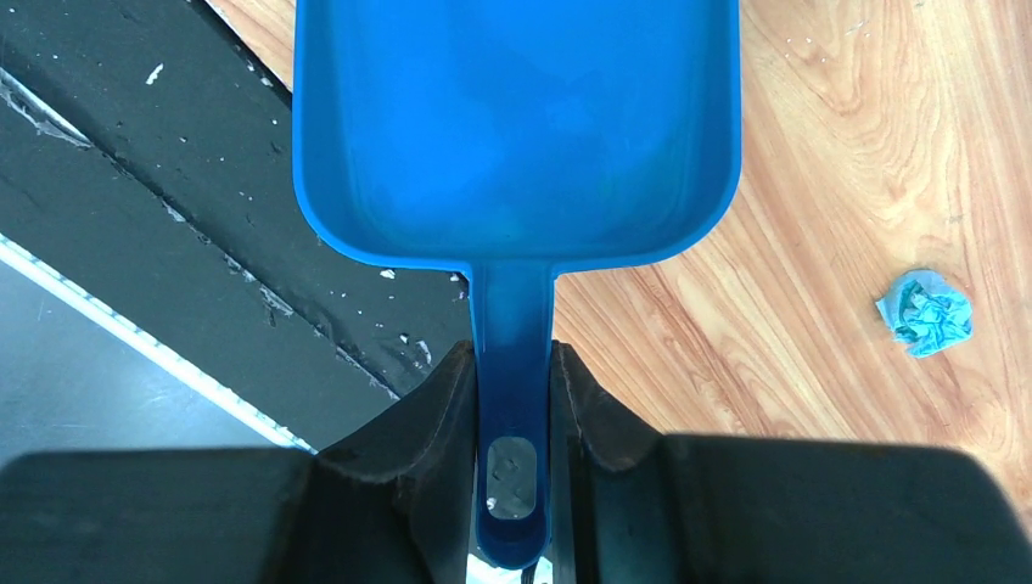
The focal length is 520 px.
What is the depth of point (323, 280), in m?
0.219
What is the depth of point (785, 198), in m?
0.222
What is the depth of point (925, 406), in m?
0.296
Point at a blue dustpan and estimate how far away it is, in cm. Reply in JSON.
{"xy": [517, 122], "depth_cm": 15.1}
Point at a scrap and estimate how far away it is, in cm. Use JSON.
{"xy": [926, 312], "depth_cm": 23.1}
